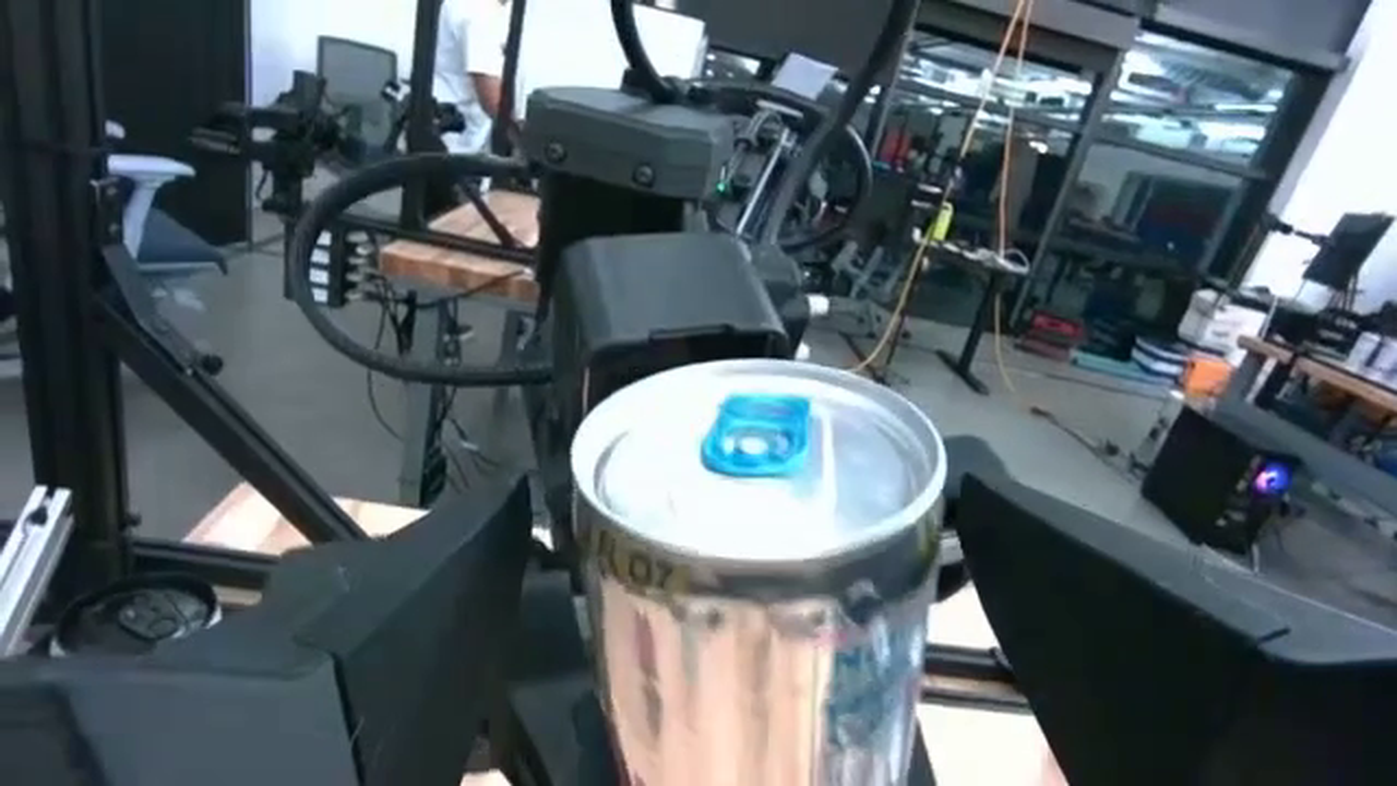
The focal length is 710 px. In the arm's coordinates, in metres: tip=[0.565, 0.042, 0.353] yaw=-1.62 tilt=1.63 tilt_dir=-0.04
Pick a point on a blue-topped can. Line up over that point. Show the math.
Blue-topped can: pixel (758, 466)
Where the gripper would land: (762, 506)
Gap right in the image ≈ -0.004 m
Gap up in the image ≈ -0.006 m, after correcting for the viewing angle (in raw pixels, the point is above the landing spot)
Image right, in the arm's axes = (cos(yaw), sin(yaw)) = (cos(-1.62), sin(-1.62)) = (-0.049, -0.999)
Image up, in the arm's axes = (-sin(yaw), cos(yaw)) = (0.999, -0.049)
Move = gap right * image right + gap up * image up = -0.004 * (-0.049, -0.999) + (-0.006) * (0.999, -0.049) = (-0.006, 0.004) m
Target = tip + move = (0.565, 0.042) + (-0.006, 0.004) = (0.559, 0.046) m
Length of the move = sqrt((-0.006)^2 + 0.004^2) = 0.007 m
Lined up to begin with (within 0.02 m)? 0.007 < 0.02, so yes
